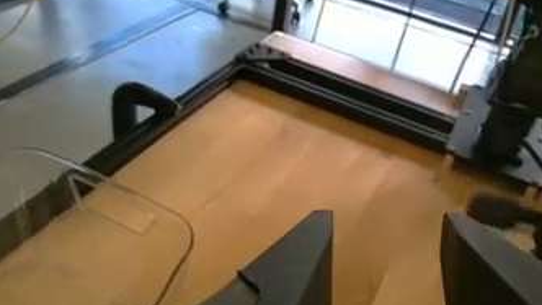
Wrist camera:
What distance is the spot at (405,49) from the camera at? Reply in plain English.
The camera is separated from the spot at (405,49) by 2.651 m.
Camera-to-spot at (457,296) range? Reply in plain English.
Seen from the camera, the spot at (457,296) lies at a depth of 0.089 m.
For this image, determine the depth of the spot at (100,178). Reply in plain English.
Relative to the camera, the spot at (100,178) sits at a depth of 0.549 m.
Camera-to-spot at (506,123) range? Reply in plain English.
From the lens, the spot at (506,123) is about 0.602 m away.
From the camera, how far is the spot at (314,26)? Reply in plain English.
The camera is separated from the spot at (314,26) by 2.720 m.
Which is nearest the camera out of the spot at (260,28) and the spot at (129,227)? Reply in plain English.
From the camera's viewpoint, the closer of the spot at (260,28) and the spot at (129,227) is the spot at (129,227).
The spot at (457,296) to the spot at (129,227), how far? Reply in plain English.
The segment joining the spot at (457,296) and the spot at (129,227) has a length of 0.451 m.
